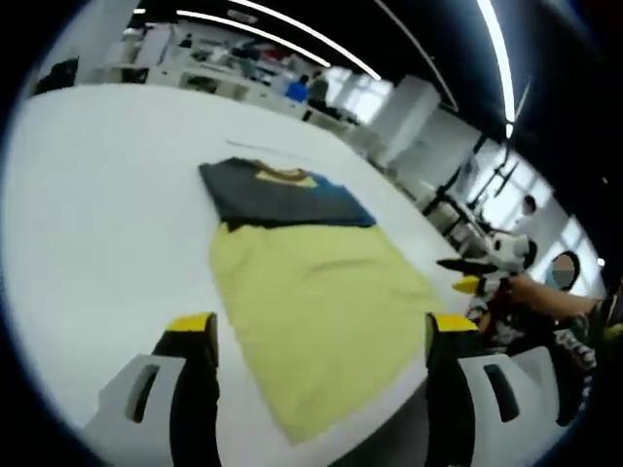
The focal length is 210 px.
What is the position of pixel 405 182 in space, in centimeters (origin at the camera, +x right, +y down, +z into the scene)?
(160.1, -87.7, 359.6)

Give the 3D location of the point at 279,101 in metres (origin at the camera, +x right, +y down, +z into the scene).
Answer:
(-0.461, -1.458, 2.019)

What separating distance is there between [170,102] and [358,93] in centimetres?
548.1

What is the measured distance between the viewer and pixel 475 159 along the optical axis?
805 millimetres

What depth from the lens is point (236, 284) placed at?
0.18 metres

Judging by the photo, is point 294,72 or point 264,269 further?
point 294,72

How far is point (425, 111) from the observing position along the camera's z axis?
3572mm

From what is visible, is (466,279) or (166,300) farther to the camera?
(466,279)

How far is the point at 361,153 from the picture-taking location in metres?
2.65

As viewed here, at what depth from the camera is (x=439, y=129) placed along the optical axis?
3.79m

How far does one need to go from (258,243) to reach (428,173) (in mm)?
4670

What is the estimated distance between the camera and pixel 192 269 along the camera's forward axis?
17.0 cm

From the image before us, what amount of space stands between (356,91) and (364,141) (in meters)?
3.35

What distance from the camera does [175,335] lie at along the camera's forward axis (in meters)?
0.07

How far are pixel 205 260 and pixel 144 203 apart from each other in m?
0.12

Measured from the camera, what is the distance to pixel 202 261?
0.18 m

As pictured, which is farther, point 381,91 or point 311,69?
point 311,69
